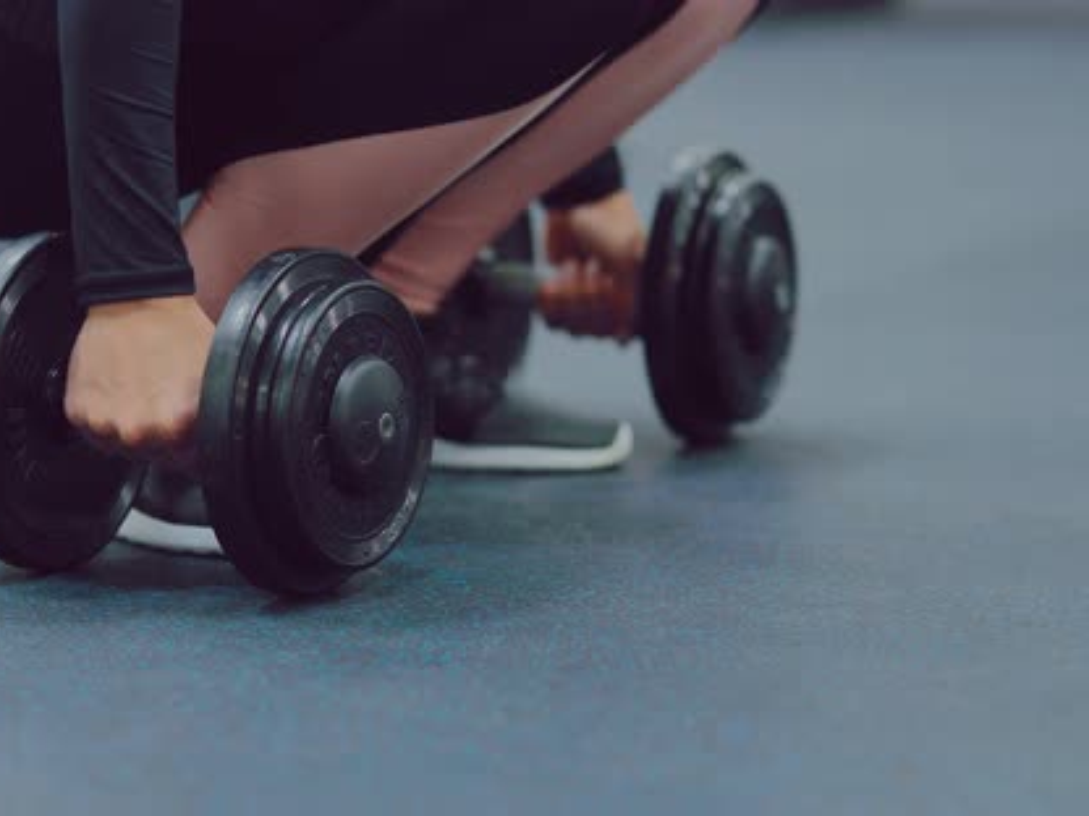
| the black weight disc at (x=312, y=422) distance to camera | 174 centimeters |
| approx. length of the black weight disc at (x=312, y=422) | 18 centimeters |
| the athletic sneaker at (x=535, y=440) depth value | 213 centimeters |
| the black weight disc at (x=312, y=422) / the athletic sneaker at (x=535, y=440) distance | 42 centimeters |
